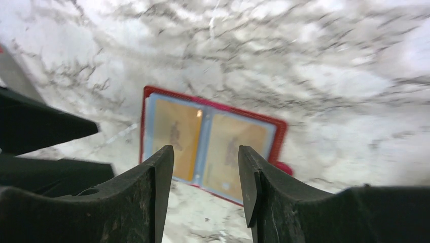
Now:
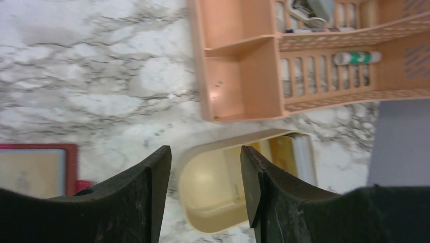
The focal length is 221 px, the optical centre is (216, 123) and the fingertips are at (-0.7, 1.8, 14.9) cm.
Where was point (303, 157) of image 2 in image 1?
out of view
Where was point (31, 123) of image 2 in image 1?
[250, 89]
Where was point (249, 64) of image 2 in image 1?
out of view
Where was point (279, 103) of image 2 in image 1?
out of view
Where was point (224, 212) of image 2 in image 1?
out of view
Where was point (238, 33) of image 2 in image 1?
out of view
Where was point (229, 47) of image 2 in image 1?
out of view
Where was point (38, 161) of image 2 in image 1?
[250, 131]
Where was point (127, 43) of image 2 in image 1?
out of view
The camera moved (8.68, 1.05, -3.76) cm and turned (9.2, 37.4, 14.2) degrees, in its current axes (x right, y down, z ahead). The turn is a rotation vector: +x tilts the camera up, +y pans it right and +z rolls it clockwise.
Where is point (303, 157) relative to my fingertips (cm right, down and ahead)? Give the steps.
Same point in image 1: out of view, so can't triangulate
Depth by eye ≈ 27.2 cm
Right of the camera = (x - centre x) × depth / focal length = (303 - 216) × 27.2 / 221 = 10.7 cm
Down from the camera = (y - centre y) × depth / focal length = (157 - 123) × 27.2 / 221 = 4.2 cm
Offset = (right, down, depth) - fingertips = (10.7, 4.2, 27.2) - (-0.7, 1.8, 14.9) = (11.4, 2.4, 12.3) cm
Is that point where the fingertips would close? no
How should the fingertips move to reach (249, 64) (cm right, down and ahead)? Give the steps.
Same point in image 1: out of view, so can't triangulate
Depth by eye ≈ 27.4 cm
Right of the camera = (x - centre x) × depth / focal length = (249 - 216) × 27.4 / 221 = 4.1 cm
Down from the camera = (y - centre y) × depth / focal length = (64 - 123) × 27.4 / 221 = -7.3 cm
Offset = (right, down, depth) - fingertips = (4.1, -7.3, 27.4) - (-0.7, 1.8, 14.9) = (4.8, -9.1, 12.5) cm
Is that point where the fingertips would close? no
